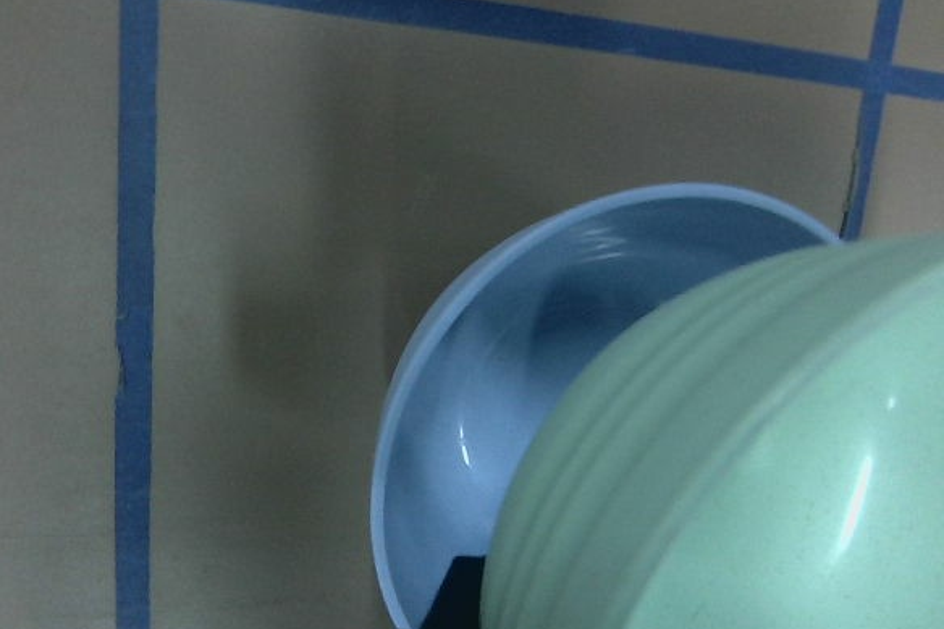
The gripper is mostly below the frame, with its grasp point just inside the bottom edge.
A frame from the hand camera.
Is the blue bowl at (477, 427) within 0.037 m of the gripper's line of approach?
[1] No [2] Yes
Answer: [2]
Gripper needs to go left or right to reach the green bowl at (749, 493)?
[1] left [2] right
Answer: [2]
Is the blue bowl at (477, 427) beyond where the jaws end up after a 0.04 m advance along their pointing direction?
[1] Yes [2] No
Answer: [1]
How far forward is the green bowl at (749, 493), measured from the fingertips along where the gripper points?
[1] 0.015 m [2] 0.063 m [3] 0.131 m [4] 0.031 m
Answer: [1]
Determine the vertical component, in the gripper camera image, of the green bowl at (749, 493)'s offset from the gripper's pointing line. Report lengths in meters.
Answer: Up 0.019 m
